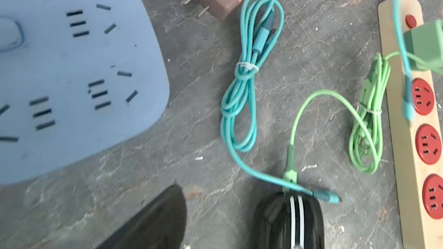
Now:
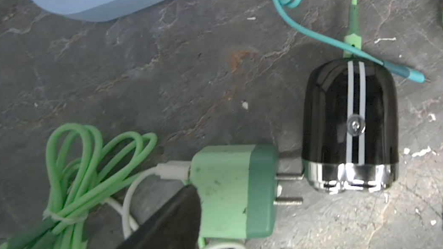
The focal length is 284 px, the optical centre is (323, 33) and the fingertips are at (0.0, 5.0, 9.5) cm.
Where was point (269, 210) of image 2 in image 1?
out of view
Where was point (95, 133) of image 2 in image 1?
out of view
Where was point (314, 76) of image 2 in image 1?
[260, 211]
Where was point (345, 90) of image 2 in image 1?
[286, 223]
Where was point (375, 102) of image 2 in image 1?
[310, 230]
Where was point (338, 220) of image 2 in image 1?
out of view
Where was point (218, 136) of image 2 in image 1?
out of view
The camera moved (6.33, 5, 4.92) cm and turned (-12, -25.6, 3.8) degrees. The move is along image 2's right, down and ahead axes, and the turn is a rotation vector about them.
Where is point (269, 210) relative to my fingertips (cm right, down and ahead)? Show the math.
Match in image 1: out of view, so can't triangulate
Estimated depth ≈ 15.3 cm
Right of the camera ≈ -2.9 cm
Down from the camera ≈ 8.9 cm
From the fingertips = (right, down, depth) − fingertips = (-2.9, 8.9, 15.3) − (0.0, 5.0, 9.5) = (-2.9, 3.9, 5.8) cm
Between the fingers? no
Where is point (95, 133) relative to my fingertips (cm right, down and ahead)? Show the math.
Match in image 1: out of view, so can't triangulate
Estimated depth ≈ 15.8 cm
Right of the camera ≈ -12.7 cm
Down from the camera ≈ 5.2 cm
From the fingertips = (right, down, depth) − fingertips = (-12.7, 5.2, 15.8) − (0.0, 5.0, 9.5) = (-12.7, 0.2, 6.3) cm
Between the fingers? no
